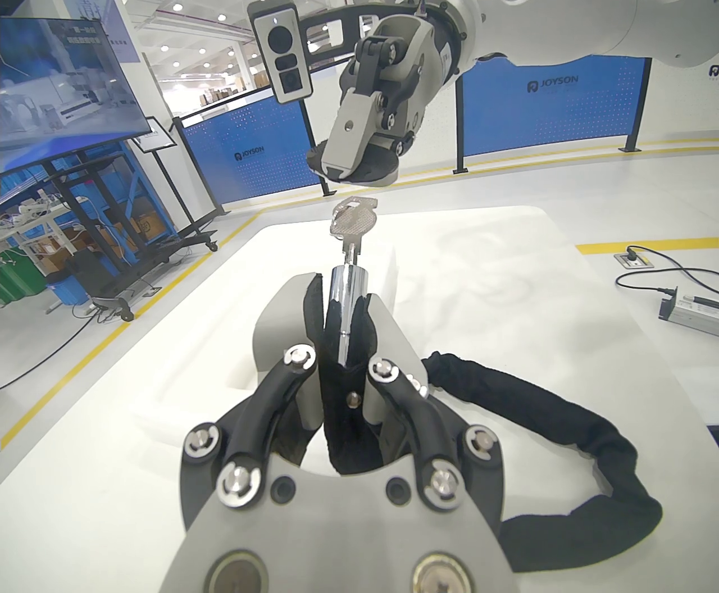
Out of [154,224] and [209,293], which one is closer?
[209,293]

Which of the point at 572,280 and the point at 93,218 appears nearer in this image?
the point at 572,280

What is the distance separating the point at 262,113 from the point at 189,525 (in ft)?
11.56

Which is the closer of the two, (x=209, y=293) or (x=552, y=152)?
(x=209, y=293)

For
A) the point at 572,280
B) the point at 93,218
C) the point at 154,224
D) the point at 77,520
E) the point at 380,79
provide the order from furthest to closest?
the point at 154,224
the point at 93,218
the point at 572,280
the point at 77,520
the point at 380,79

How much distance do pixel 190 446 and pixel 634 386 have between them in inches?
12.12

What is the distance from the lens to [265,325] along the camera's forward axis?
98 millimetres

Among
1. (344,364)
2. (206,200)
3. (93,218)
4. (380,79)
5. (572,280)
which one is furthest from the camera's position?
(206,200)

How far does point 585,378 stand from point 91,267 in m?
2.56

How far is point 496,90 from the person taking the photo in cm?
213.5

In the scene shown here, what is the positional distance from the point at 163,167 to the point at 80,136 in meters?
0.97

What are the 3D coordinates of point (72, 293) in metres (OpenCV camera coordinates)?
(-2.378, -0.068, 2.217)

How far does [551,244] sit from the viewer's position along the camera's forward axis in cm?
38.1

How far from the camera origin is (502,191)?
6.708 feet

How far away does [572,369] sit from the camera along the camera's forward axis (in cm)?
22.6

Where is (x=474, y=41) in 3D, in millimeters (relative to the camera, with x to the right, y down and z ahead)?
(109, -216, 208)

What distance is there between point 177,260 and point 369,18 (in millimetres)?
2857

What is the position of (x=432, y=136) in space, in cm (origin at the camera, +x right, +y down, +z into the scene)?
(88.2, -163.1, 260.5)

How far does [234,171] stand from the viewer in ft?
10.75

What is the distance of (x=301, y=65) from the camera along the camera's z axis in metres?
0.21

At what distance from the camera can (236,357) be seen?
0.879 feet

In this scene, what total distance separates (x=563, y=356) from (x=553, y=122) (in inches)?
117.35

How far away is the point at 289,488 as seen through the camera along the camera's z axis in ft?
0.21
